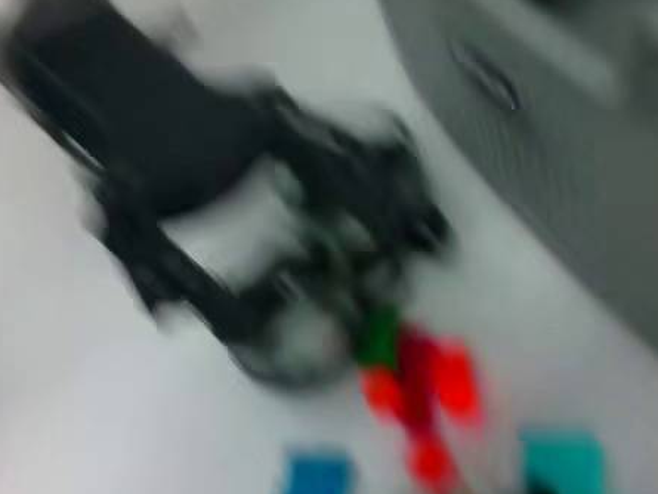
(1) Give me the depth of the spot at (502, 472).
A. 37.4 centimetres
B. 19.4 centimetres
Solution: A
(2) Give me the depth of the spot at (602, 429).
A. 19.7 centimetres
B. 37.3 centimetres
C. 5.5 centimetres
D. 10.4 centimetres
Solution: B
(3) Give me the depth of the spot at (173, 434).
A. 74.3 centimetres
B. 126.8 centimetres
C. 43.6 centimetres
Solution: C
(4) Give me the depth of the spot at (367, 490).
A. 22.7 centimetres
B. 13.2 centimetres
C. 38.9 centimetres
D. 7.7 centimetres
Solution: C
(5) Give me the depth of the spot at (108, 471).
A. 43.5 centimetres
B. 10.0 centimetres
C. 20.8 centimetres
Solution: A
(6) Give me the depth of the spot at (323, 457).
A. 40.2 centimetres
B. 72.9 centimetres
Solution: A
